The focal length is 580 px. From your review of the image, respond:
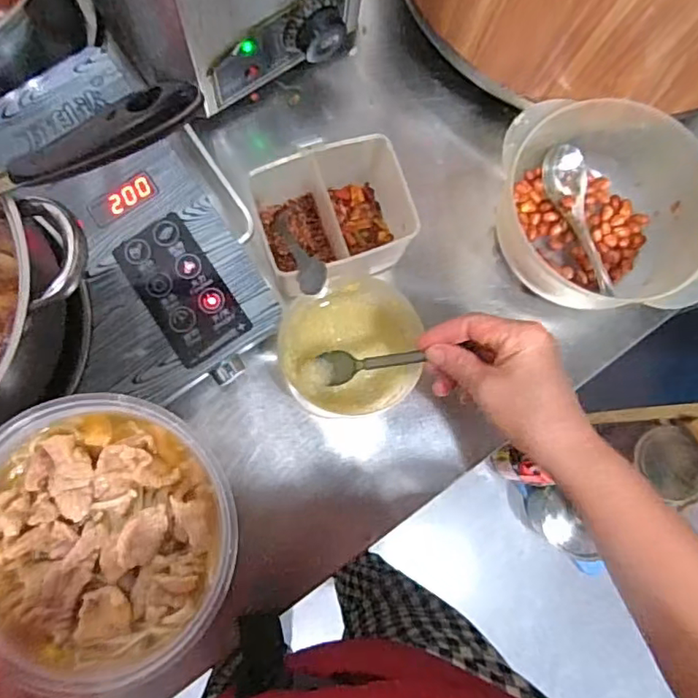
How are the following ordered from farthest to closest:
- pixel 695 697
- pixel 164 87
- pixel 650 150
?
1. pixel 650 150
2. pixel 695 697
3. pixel 164 87

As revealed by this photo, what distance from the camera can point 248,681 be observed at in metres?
0.400

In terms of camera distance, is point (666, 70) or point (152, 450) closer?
point (152, 450)

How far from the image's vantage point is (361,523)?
47.7cm

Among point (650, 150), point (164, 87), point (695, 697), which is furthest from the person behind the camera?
point (650, 150)

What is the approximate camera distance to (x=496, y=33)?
17.89 inches

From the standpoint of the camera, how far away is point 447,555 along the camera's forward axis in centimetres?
140.5

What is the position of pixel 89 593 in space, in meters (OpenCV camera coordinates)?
(-0.134, 0.126, 0.282)

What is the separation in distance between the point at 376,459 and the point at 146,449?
0.227 meters

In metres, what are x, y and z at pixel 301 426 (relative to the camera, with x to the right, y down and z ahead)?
(-0.043, 0.066, 0.484)

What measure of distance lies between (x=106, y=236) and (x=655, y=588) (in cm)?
43.8

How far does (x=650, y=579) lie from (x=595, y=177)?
345mm

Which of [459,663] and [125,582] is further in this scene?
[459,663]

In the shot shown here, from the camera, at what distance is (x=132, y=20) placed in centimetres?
54.2

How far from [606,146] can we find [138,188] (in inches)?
15.83

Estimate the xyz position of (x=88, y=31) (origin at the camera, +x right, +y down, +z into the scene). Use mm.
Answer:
(-250, -301, 535)

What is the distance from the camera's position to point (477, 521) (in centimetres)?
137.1

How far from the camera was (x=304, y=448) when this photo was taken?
1.576 feet

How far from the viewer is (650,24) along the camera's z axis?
399mm

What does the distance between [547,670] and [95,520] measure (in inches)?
50.85

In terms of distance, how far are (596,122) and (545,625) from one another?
3.714ft

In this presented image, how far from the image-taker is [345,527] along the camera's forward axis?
47.7 centimetres
